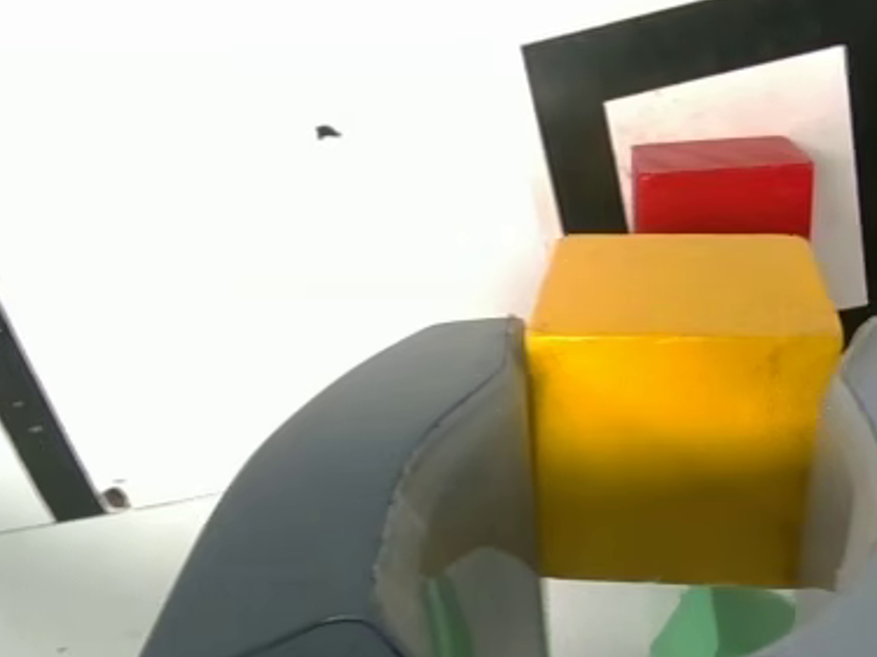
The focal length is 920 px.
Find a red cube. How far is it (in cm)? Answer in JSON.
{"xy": [721, 183], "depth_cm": 20.6}
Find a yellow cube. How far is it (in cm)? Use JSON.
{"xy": [679, 351], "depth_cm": 11.0}
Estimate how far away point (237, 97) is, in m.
0.243
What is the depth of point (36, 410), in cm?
28.9
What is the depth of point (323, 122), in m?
0.245
